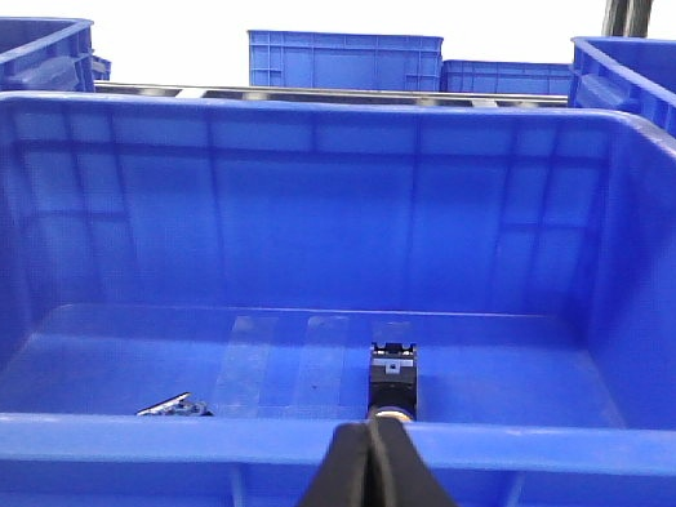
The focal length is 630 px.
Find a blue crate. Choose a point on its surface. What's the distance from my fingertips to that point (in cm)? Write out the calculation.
Where the fingertips would meet: pixel (370, 468), depth ≈ 11.7 cm
Blue crate: pixel (285, 58), depth ≈ 109.0 cm
Ahead = object depth - fingertip depth = 109.0 - 11.7 = 97.3 cm
Right of the fingertips ≈ -13.9 cm
Down from the fingertips ≈ -44.0 cm
Total distance = sqrt(ahead^2 + right^2 + down^2) = sqrt(97.3^2 + (-13.9)^2 + (-44.0)^2) = 107.7 cm
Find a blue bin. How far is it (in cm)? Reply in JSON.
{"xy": [462, 76], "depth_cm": 123.8}
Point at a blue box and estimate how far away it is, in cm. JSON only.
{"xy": [53, 67], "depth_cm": 56.0}
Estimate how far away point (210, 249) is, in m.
0.441
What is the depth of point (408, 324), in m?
0.453
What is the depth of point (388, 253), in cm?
44.0
